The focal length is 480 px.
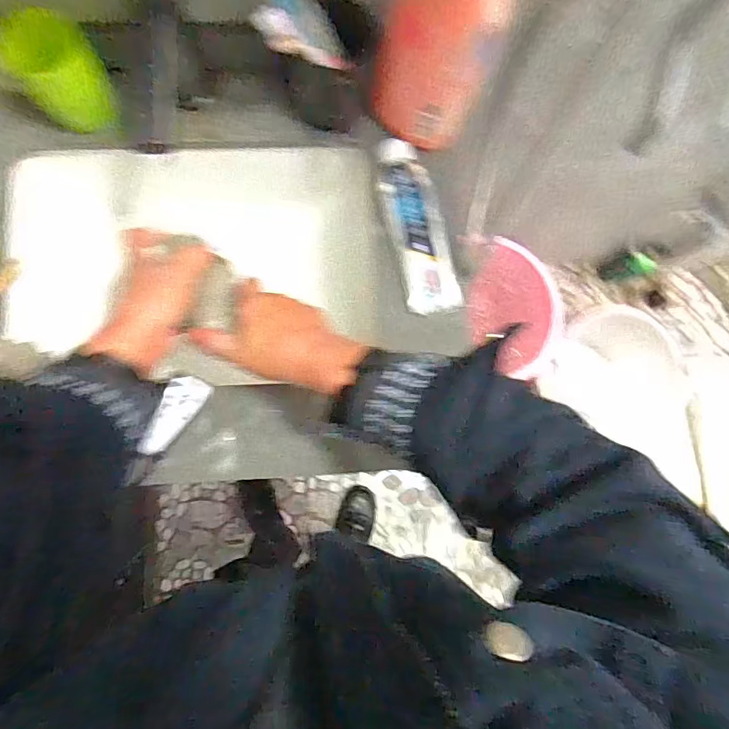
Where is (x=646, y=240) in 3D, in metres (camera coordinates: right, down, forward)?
(0.627, -0.277, 1.080)

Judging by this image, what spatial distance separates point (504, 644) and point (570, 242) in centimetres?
123.7

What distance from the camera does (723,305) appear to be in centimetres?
130.2

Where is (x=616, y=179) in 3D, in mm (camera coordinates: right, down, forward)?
(538, -396, 1040)

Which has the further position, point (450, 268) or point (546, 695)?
point (450, 268)

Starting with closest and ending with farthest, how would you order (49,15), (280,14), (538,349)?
(280,14) < (49,15) < (538,349)

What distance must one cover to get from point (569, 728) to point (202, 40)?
60.4 centimetres

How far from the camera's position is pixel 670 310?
130.9 centimetres

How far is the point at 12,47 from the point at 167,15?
150mm

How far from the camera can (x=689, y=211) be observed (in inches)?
37.73

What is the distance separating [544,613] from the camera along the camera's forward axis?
0.189 m

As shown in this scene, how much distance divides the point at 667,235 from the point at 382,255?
788mm

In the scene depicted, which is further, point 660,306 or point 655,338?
point 660,306

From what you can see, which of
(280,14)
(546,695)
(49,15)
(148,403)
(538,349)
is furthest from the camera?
(538,349)

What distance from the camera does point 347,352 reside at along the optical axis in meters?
0.365

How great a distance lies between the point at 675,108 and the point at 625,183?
1.902 ft

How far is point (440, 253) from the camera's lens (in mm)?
525

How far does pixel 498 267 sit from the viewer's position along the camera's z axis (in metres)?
1.050

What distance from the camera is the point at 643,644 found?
17.9 cm

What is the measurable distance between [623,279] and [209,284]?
1193 millimetres

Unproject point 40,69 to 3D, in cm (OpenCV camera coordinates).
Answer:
(-32.5, -29.6, 48.3)

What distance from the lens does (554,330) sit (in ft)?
3.499

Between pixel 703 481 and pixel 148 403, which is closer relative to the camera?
pixel 148 403
